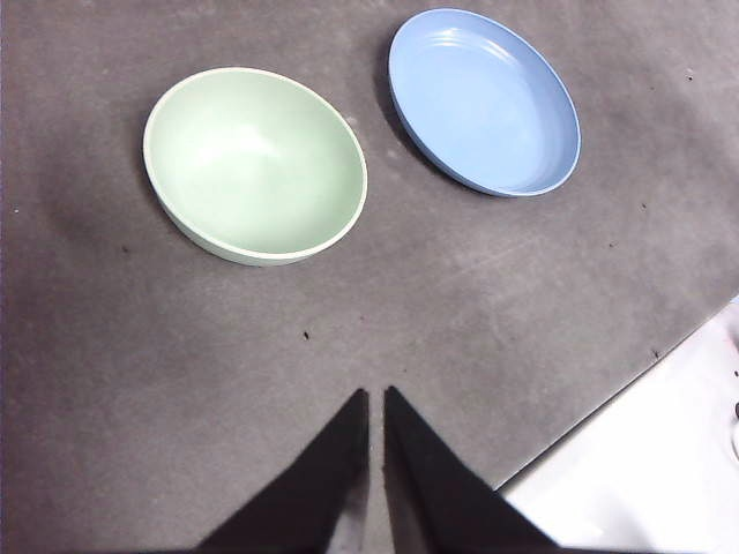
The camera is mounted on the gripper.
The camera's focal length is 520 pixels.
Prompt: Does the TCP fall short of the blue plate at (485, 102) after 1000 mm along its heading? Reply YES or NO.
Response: NO.

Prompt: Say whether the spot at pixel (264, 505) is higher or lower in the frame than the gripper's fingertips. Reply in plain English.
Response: The spot at pixel (264, 505) is lower in the frame.

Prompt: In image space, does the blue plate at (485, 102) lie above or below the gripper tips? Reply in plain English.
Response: The blue plate at (485, 102) appears above the gripper tips in the 2D image.

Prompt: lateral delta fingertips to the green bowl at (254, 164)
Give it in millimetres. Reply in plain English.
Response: From here, 89 mm left.

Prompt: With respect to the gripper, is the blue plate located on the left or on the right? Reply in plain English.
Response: My answer: right.

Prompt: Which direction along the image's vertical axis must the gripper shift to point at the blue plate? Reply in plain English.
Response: Up, in the image.

